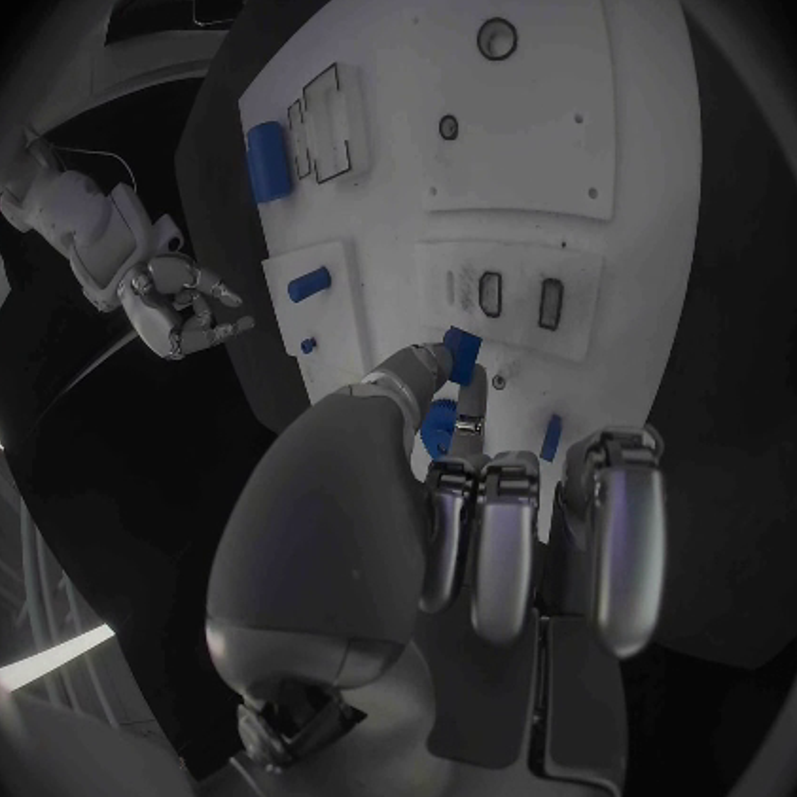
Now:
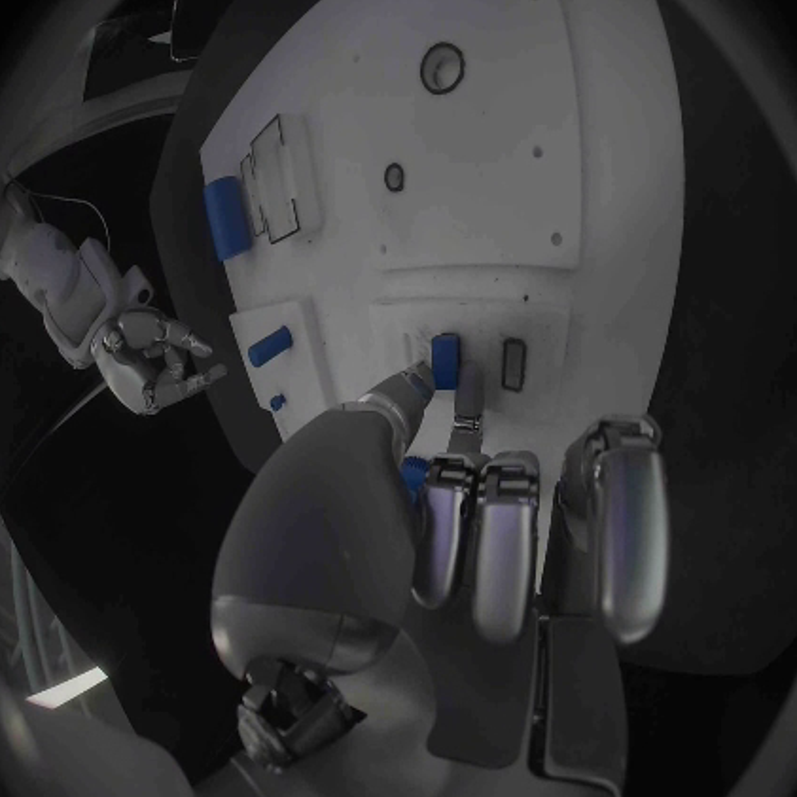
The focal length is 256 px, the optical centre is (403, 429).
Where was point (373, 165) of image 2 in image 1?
[429, 115]
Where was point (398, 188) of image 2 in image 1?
[451, 137]
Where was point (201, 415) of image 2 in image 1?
[223, 368]
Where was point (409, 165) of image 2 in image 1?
[463, 118]
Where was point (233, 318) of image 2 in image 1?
[266, 264]
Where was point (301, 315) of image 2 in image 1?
[343, 254]
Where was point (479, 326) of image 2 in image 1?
[521, 266]
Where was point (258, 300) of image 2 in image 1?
[295, 243]
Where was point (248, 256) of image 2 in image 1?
[287, 201]
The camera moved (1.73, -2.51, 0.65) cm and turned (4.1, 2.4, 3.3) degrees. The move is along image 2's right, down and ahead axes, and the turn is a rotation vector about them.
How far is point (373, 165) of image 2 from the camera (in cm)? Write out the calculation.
In image 1: (429, 115)
Lens distortion: too large to triangulate
Depth ≈ 10.8 cm
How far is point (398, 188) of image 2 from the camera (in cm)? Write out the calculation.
In image 1: (451, 137)
Lens distortion: too large to triangulate
Depth ≈ 10.8 cm
